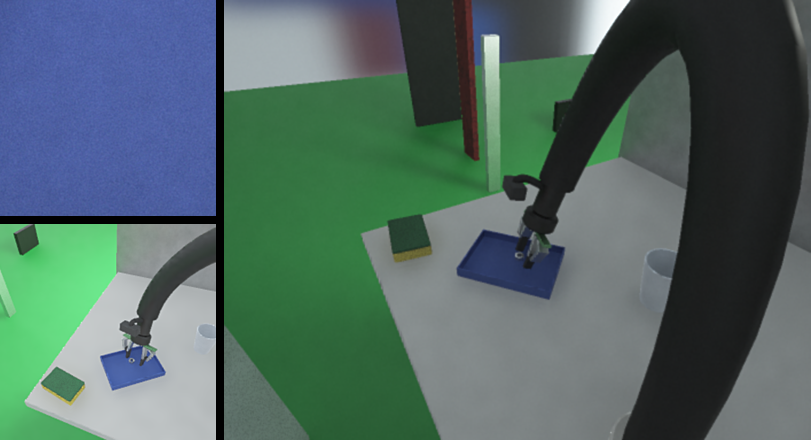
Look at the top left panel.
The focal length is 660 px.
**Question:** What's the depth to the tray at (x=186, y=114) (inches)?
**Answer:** 5.5 in

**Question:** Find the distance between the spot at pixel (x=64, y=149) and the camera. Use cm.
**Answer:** 14.3 cm

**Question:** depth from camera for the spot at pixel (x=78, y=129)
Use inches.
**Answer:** 5.6 in

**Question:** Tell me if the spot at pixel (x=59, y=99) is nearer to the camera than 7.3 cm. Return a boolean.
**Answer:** false

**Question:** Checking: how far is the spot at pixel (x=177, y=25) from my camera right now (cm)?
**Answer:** 14.4 cm

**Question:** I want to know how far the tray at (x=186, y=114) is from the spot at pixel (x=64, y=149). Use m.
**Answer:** 0.027 m

